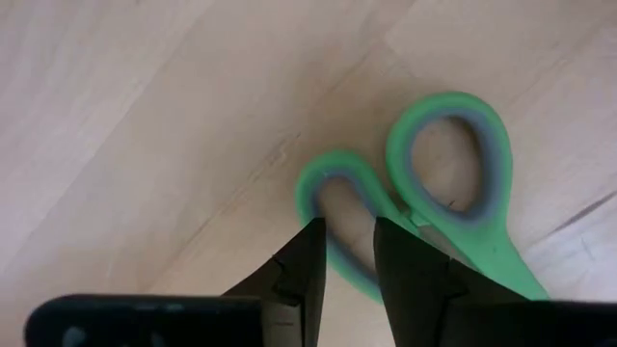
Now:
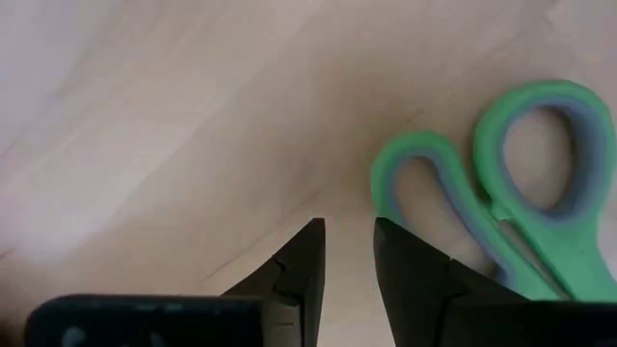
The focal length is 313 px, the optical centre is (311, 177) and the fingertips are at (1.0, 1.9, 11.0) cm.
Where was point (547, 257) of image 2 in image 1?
[467, 257]
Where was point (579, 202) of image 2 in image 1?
[488, 204]
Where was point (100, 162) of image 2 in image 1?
out of view
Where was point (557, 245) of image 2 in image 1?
[474, 245]
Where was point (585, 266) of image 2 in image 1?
[504, 262]
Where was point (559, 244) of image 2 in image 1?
[476, 244]
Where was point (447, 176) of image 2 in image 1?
[364, 190]
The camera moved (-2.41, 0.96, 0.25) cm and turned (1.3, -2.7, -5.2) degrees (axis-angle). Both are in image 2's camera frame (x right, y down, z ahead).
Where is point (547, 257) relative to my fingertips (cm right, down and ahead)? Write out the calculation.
In image 1: (467, 257)
Lens distortion: small
Corrected for the turn = (467, 257) rotated by (-1.3, 2.7, 5.2) degrees = (478, 282)
Disparity in x = 478 - 547 = -69 px
Pixels from centre = 478 - 311 = 167 px
Depth = (focal length × move right - pixels from centre × move ahead) / disparity = (313 × (-2.41) - 167 × 0.25) / (-69) = (-754.33 - 41.75) / (-69) = -796.08 / (-69) = 11.5 cm
Right of the camera = (x - centre x) × depth / focal length = (547 - 311) × 11.5 / 313 = 8.7 cm
Down from the camera = (y - centre y) × depth / focal length = (257 - 177) × 11.5 / 313 = 2.9 cm
From the fingertips = (right, down, depth) - fingertips = (8.7, 2.9, 11.5) - (1.0, 1.9, 11.0) = (7.7, 1.0, 0.5) cm
Between the fingers? no
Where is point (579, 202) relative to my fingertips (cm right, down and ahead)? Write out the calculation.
In image 1: (488, 204)
Lens distortion: small
Corrected for the turn = (488, 204) rotated by (-1.3, 2.7, 5.2) degrees = (505, 229)
Disparity in x = 505 - 579 = -74 px
Pixels from centre = 505 - 311 = 194 px
Depth = (focal length × move right - pixels from centre × move ahead) / disparity = (313 × (-2.41) - 194 × 0.25) / (-74) = (-754.33 - 48.5) / (-74) = -802.83 / (-74) = 10.8 cm
Right of the camera ≈ 9.4 cm
Down from the camera ≈ 0.9 cm
From the fingertips = (right, down, depth) - fingertips = (9.4, 0.9, 10.8) - (1.0, 1.9, 11.0) = (8.4, -1.0, -0.2) cm
Between the fingers? no
